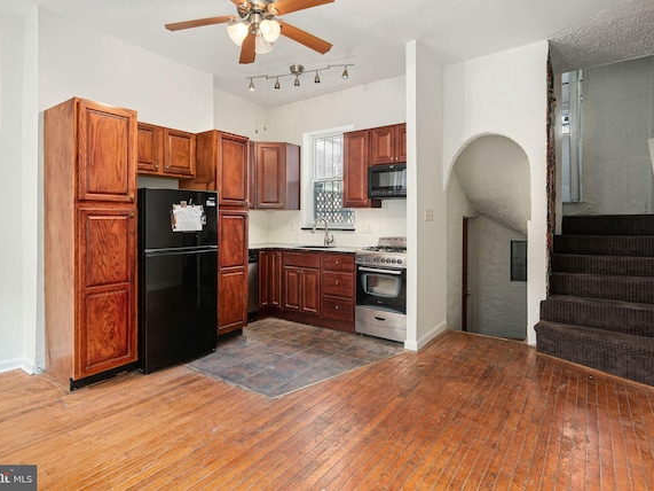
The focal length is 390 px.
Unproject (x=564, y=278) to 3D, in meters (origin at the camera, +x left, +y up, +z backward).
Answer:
(-2.48, -0.34, -4.09)

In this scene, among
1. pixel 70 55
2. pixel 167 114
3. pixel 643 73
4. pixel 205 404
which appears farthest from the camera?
pixel 643 73

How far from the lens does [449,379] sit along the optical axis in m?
3.17

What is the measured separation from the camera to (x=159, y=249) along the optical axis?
10.7ft

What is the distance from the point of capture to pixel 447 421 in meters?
2.49

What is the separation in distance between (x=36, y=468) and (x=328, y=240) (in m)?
3.92

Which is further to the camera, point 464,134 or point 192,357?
point 464,134

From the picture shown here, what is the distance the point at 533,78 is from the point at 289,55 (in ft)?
8.15

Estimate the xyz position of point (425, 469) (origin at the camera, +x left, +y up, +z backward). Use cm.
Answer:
(-51, -116, -201)

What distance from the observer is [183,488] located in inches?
73.2

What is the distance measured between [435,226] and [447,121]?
121cm

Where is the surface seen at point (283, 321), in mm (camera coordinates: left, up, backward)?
(562, -980, -5000)

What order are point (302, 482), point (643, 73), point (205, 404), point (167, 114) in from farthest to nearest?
point (643, 73) > point (167, 114) > point (205, 404) > point (302, 482)

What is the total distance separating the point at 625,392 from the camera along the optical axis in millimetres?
2898

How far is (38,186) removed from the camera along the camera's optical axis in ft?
10.6

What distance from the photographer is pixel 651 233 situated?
451cm

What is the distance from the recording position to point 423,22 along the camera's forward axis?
344 cm

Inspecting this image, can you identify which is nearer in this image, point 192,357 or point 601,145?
point 192,357

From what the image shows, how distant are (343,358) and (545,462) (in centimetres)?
189

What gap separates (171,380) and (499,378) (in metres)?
2.68

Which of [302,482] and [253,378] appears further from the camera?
[253,378]

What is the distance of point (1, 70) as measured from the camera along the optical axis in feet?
10.5

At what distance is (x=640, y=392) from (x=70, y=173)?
4526mm
